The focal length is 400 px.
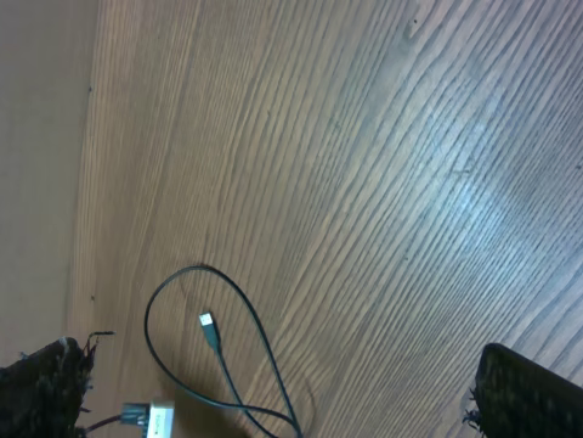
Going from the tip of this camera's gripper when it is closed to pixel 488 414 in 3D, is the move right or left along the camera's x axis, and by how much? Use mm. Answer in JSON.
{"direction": "right", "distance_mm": 46}

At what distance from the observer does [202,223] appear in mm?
439

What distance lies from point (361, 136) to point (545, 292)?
6.64 inches

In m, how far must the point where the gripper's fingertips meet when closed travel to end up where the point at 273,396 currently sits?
0.37

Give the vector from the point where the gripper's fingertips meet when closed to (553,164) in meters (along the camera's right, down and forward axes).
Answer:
(0.164, -0.068, 0.149)

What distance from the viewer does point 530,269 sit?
0.26 meters

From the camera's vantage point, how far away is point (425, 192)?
0.29 metres

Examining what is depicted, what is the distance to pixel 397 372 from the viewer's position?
336 millimetres

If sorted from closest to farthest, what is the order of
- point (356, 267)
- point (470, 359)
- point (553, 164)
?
1. point (553, 164)
2. point (470, 359)
3. point (356, 267)

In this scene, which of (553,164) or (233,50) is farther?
(233,50)

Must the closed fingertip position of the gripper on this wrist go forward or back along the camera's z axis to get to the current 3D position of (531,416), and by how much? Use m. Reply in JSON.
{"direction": "back", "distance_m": 0.019}

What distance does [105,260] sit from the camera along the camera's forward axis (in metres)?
0.58

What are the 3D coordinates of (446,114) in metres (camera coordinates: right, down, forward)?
(0.108, -0.072, 0.274)

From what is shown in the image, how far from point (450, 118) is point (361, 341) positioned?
0.20m

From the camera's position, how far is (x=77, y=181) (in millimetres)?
573

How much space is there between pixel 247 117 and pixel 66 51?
0.27 metres

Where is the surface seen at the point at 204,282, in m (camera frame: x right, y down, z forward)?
(-0.101, 0.074, 0.457)

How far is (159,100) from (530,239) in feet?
1.26

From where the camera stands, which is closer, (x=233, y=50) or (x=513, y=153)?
(x=513, y=153)

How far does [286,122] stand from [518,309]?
233 millimetres

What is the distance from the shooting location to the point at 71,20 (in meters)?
0.46

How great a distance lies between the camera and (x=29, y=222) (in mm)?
551

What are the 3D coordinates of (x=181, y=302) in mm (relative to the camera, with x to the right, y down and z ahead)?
(-137, 103, 489)

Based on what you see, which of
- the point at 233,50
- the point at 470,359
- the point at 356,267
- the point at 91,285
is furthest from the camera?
the point at 91,285

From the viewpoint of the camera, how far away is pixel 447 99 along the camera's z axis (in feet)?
0.89

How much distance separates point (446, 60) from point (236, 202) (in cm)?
23.0
